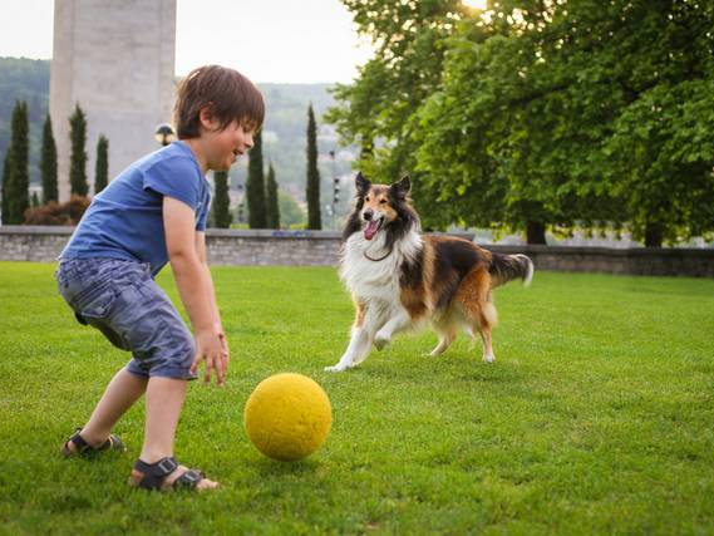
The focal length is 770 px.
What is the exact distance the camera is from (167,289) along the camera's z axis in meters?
16.1

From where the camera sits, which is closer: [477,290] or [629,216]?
[477,290]

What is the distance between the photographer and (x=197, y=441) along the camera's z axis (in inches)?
170

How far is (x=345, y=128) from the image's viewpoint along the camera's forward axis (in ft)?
96.1

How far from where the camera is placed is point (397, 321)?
724 cm

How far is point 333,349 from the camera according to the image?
808 centimetres

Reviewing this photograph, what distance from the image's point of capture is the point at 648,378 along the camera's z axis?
6734 mm

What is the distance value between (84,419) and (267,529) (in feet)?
7.49

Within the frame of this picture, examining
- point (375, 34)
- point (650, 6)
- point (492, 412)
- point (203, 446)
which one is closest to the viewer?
point (203, 446)

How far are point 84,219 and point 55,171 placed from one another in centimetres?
3703

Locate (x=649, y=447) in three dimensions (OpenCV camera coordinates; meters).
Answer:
(1.69, 1.04, 4.40)

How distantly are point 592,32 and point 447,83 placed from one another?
3996 millimetres

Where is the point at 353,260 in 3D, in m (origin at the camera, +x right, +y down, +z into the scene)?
(-0.04, -0.07, 7.42)

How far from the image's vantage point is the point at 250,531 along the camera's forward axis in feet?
9.74

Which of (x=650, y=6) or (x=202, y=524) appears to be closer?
(x=202, y=524)

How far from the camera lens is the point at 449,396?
583 centimetres

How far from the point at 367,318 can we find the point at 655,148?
12.9 meters

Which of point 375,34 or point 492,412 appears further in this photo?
point 375,34

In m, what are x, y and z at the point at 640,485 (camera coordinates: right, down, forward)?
(1.36, 1.04, 3.65)

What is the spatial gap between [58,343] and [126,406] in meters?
4.60

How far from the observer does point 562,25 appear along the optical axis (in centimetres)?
1995

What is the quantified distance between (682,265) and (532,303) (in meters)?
15.1

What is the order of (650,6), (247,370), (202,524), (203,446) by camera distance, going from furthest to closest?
(650,6) → (247,370) → (203,446) → (202,524)
